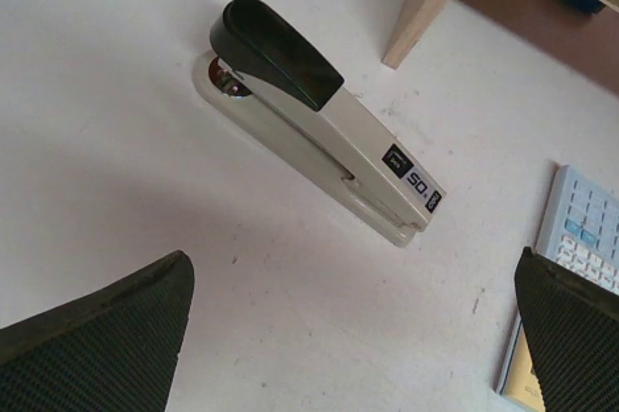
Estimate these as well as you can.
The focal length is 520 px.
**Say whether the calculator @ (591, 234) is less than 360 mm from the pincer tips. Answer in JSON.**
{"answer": true}

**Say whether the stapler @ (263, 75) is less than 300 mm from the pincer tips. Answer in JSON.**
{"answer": true}

